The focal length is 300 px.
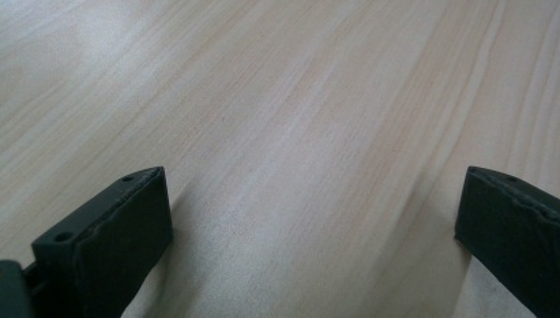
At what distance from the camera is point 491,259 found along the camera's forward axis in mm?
72

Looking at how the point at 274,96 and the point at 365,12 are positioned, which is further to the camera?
the point at 365,12

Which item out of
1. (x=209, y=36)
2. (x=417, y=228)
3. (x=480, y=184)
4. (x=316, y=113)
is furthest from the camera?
(x=209, y=36)

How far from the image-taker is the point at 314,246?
0.097m

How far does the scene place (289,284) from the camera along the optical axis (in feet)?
0.301

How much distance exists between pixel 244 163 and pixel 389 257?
59 mm

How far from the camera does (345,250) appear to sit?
3.78 inches

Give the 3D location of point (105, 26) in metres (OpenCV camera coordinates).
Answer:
(-0.085, -0.064, 0.143)

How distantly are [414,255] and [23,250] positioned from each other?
127mm

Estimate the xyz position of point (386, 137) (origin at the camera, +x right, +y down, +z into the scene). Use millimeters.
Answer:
(41, -8, 115)

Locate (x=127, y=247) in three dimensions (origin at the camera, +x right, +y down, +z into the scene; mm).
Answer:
(-35, 20, 68)

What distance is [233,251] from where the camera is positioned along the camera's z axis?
3.80 inches

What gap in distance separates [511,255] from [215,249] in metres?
0.080

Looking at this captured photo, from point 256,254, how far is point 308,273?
18 mm

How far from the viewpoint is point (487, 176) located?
7.3 centimetres

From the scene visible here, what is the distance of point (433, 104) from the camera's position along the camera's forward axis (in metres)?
0.122

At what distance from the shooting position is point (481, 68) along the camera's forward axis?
0.427 ft

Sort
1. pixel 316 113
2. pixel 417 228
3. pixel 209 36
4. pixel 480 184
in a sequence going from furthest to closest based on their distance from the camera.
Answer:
1. pixel 209 36
2. pixel 316 113
3. pixel 417 228
4. pixel 480 184

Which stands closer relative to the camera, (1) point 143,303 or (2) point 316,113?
(1) point 143,303

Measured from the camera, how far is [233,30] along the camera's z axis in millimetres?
141

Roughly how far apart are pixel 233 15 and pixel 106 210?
11.7 centimetres

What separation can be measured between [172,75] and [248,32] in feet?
0.137
